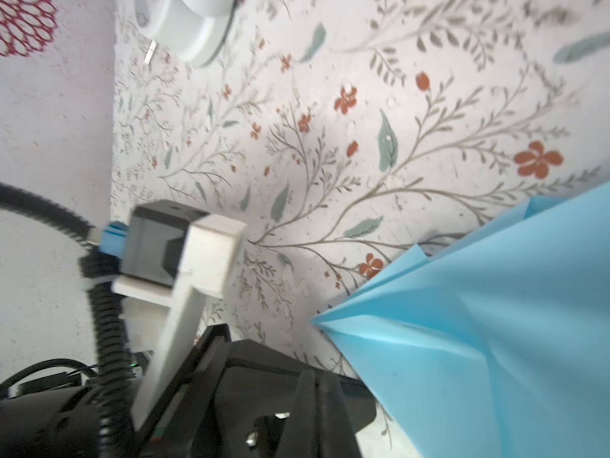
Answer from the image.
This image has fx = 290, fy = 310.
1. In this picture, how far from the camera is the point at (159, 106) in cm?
39.3
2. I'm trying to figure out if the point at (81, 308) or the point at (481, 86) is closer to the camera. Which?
point at (481, 86)
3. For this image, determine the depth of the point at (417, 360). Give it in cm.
13.1
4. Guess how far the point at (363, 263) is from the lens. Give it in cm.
16.4
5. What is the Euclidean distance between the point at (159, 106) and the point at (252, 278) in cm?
28.8
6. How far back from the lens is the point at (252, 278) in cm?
24.2
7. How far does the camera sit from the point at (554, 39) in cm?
10.2
